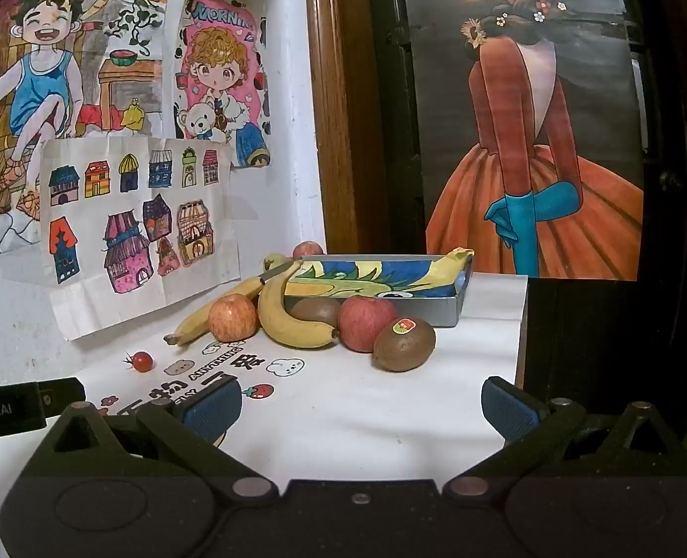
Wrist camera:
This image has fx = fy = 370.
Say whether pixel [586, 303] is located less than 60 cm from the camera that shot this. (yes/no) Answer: No
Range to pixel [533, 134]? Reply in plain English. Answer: Its depth is about 79.0 cm.
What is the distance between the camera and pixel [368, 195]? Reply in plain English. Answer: It's 87.6 cm away.
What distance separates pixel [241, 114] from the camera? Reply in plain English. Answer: About 67.0 cm from the camera.
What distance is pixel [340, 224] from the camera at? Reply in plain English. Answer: Around 83.2 cm.
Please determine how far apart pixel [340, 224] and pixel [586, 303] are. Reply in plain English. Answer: Looks like 68.3 cm.
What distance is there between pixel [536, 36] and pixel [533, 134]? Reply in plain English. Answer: It comes to 27.5 cm.
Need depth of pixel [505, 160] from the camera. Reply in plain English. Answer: 84.0 cm from the camera.
